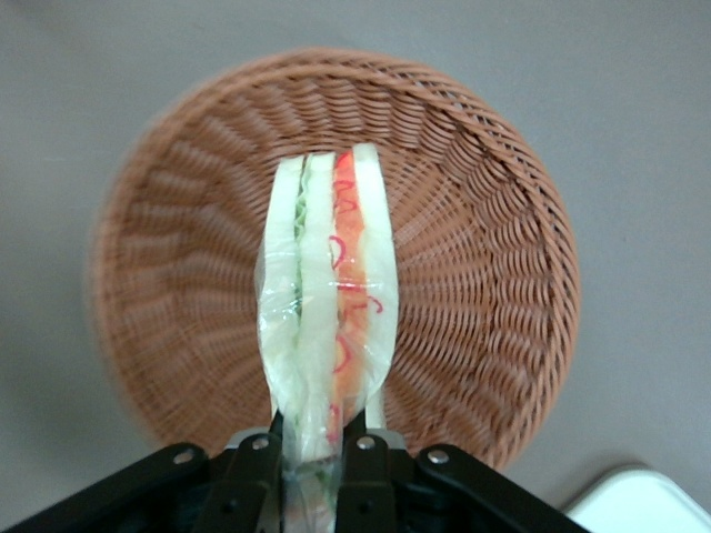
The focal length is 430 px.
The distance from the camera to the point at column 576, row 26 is 27.4cm.
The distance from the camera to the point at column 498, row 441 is 26.1cm.
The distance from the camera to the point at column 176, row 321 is 30.2cm.
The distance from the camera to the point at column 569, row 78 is 27.9cm.
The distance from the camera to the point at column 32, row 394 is 33.4cm.
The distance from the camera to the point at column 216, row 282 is 30.4cm.
